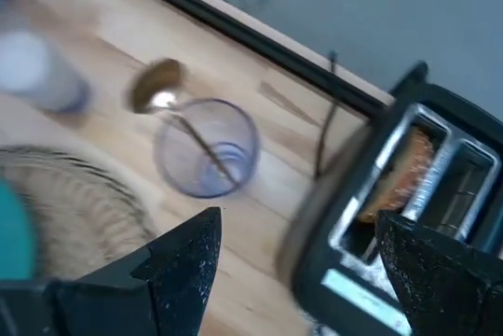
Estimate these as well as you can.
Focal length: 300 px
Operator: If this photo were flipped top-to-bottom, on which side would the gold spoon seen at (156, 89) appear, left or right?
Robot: Left
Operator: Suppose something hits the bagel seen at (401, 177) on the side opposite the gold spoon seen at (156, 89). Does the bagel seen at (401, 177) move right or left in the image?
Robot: Left
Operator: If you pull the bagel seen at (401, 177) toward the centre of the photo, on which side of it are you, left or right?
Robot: Left
